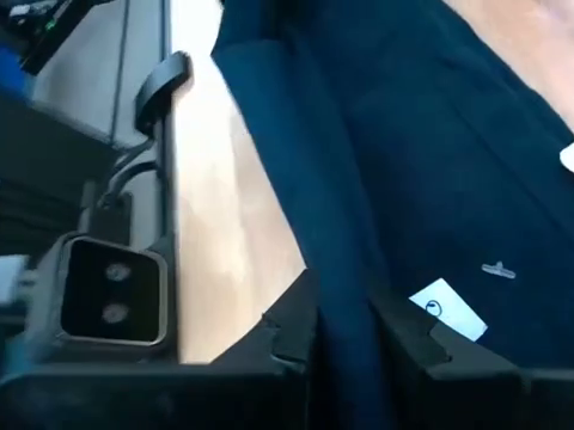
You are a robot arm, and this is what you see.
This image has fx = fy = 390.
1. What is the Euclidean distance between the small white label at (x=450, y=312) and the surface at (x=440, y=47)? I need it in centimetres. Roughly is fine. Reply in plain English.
Measured in 3D, the distance from the small white label at (x=450, y=312) to the surface at (x=440, y=47) is 9 centimetres.
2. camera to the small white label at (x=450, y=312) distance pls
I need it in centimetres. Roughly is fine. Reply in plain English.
From where the picture was taken, the small white label at (x=450, y=312) is about 11 centimetres away.
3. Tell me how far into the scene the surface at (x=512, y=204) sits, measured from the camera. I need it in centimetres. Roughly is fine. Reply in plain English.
The surface at (x=512, y=204) has a depth from the camera of 10 centimetres.
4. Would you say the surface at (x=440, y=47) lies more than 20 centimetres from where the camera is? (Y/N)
N.
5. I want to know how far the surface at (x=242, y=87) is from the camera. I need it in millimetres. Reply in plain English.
The distance between the lens and the surface at (x=242, y=87) is 150 millimetres.
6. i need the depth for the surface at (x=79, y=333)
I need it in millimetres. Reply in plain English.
Measured from the camera, the surface at (x=79, y=333) is 141 millimetres away.
